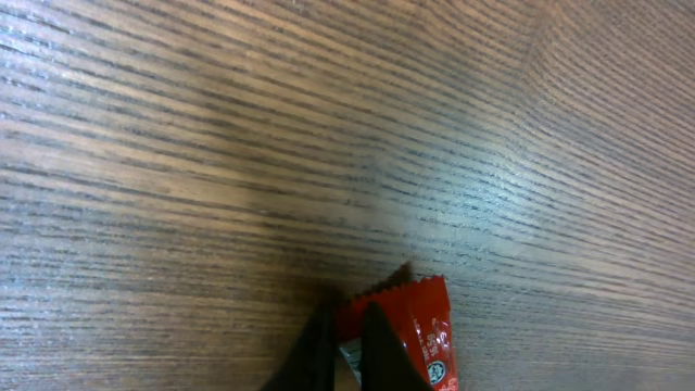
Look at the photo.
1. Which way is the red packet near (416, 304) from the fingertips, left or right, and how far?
Right by 0.020 m
